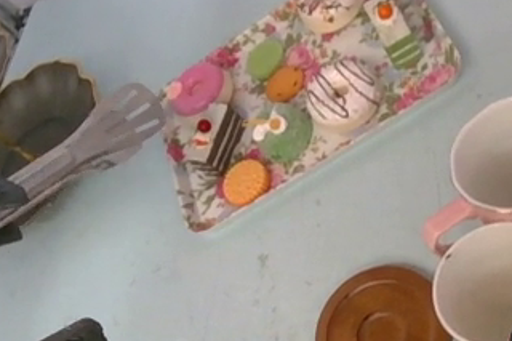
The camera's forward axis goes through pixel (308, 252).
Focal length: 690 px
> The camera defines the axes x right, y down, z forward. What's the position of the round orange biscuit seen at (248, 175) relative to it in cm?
(-5.7, -7.4, 65.5)
